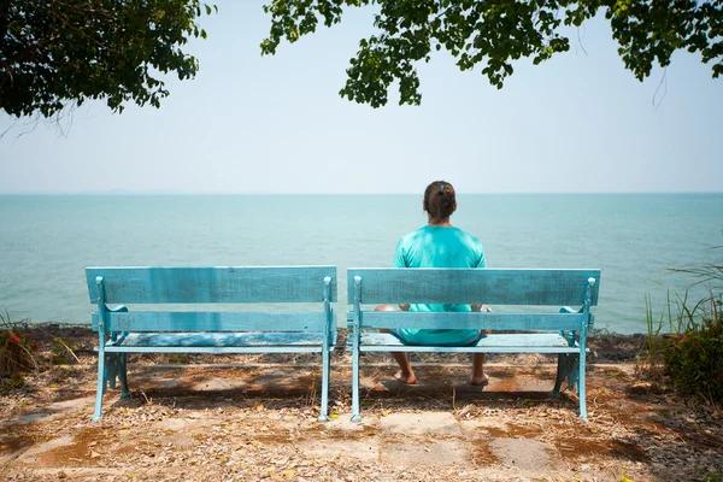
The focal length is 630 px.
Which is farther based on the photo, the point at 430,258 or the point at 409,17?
the point at 409,17

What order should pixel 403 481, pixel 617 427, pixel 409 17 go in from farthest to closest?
pixel 409 17 > pixel 617 427 > pixel 403 481

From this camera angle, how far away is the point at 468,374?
16.6 feet

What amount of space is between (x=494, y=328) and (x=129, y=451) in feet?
7.49

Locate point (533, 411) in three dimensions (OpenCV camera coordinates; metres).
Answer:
(1.12, 1.11, 4.14)

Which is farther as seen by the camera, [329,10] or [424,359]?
[329,10]

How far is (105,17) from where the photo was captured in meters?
6.93

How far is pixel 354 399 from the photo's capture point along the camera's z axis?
403cm

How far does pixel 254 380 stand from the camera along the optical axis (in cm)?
493

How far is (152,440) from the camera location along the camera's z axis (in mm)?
3650

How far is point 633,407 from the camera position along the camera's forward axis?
4.27 metres

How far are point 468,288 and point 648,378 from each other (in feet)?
6.28

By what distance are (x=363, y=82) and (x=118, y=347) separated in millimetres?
4660

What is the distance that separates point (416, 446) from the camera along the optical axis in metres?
3.55

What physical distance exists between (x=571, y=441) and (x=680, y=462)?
56 centimetres

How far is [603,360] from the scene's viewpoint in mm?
5980

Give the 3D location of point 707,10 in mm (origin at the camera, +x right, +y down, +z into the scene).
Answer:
(3326, -2215, 6086)

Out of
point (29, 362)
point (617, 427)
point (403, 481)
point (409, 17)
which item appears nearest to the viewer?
point (403, 481)

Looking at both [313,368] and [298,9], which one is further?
[298,9]

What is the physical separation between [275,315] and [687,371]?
9.61ft

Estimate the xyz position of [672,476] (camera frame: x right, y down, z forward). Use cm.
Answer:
(155, 117, 316)

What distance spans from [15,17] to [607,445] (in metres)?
7.04

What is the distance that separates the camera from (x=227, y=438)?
3674 millimetres
